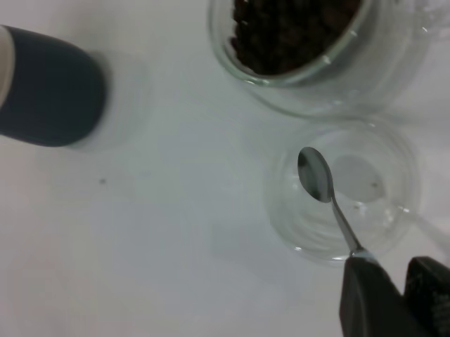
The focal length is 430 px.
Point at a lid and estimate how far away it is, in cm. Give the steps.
Location: (344, 189)
Endpoints: (265, 196), (416, 186)
Apparent span = √((416 - 265)² + (196 - 186)²) = 151 px
True span ≈ 9.2 cm
Depth = focal length · true span / apparent span = 430 · 9.2 / 151 = 26.2 cm
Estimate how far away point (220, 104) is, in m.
0.316
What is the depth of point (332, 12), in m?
0.207
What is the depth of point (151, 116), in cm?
35.4
